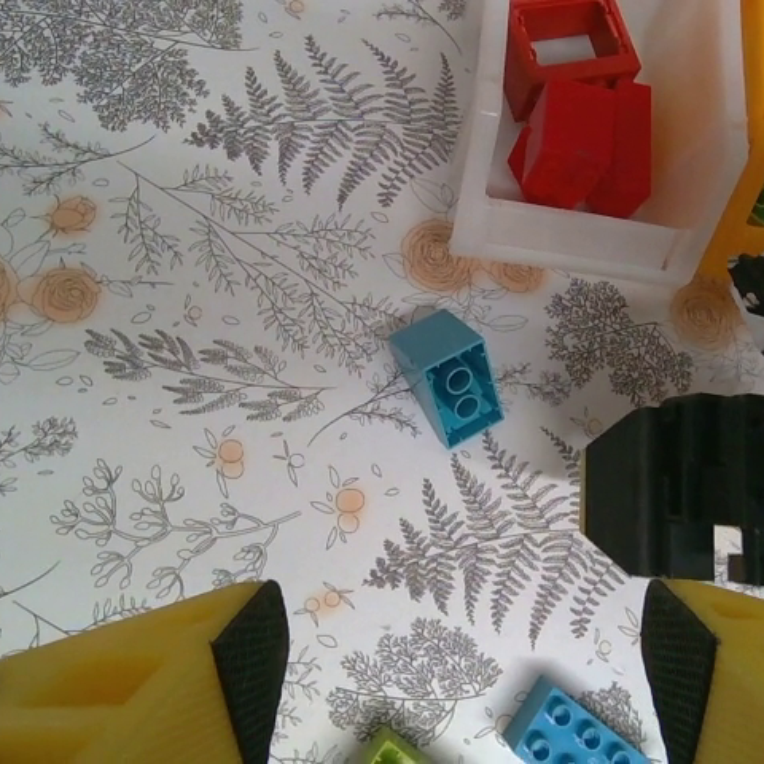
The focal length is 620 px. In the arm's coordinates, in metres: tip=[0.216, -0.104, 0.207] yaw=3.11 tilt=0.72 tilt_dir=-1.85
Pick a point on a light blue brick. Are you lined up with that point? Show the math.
Light blue brick: at (448, 378)
Spot straight below the gripper: (373, 560)
Gap right in the image ≈ 0.030 m
Gap up in the image ≈ 0.078 m
Image right, in the arm's axes = (cos(yaw), sin(yaw)) = (cos(3.11), sin(3.11)) = (-1.000, 0.032)
Image up, in the arm's axes = (-sin(yaw), cos(yaw)) = (-0.032, -1.000)
Move = gap right × image right + gap up × image up = 0.030 × (-1.000, 0.032) + 0.078 × (-0.032, -1.000) = (-0.032, -0.077) m
Target = tip + move = (0.216, -0.104) + (-0.032, -0.077) = (0.184, -0.181) m
Length of the move = √((-0.032)² + (-0.077)²) = 0.083 m
Lined up (within 0.02 m)? 0.083 ≥ 0.02, so no
